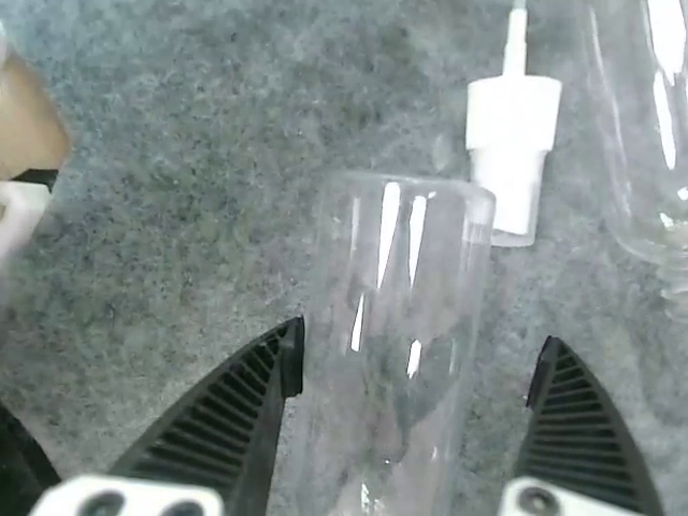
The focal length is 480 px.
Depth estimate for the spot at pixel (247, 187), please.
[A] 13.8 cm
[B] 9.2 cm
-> A
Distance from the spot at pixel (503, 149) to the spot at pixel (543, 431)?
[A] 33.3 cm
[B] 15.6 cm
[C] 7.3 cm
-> C
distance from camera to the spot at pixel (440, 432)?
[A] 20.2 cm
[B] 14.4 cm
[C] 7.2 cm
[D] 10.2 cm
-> B
